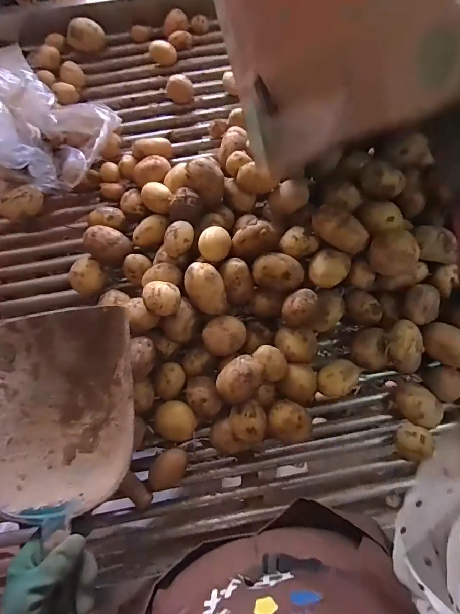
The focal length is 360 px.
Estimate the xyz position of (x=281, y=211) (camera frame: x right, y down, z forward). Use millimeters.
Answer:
(78, -145, 545)

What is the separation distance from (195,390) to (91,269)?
252mm

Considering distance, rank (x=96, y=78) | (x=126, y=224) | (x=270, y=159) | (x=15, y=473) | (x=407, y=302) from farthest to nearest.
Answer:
(x=96, y=78) → (x=126, y=224) → (x=407, y=302) → (x=15, y=473) → (x=270, y=159)

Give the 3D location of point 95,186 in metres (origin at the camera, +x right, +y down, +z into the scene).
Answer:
(-0.237, -0.213, 0.632)

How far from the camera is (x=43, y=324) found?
1.584ft

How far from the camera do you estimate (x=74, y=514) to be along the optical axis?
40.1 cm

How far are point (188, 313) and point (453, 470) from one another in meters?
0.34

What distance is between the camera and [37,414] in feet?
1.57

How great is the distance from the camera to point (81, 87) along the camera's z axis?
676 millimetres

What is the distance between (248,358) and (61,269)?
1.286 ft

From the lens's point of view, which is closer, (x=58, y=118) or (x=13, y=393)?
(x=13, y=393)

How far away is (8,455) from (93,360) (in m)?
0.14

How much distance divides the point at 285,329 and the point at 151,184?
309 mm

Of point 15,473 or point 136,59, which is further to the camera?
point 136,59

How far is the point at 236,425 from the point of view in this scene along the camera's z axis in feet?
1.59

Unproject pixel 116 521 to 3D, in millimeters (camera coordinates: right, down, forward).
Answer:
(-157, 296, 516)

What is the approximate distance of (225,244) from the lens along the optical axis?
0.52 m

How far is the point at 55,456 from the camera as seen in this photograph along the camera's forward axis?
0.47 m

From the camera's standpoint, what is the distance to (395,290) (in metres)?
0.53

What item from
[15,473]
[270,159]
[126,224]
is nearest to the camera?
[270,159]

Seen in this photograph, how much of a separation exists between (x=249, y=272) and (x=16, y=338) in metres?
0.32

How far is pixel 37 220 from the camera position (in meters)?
0.64
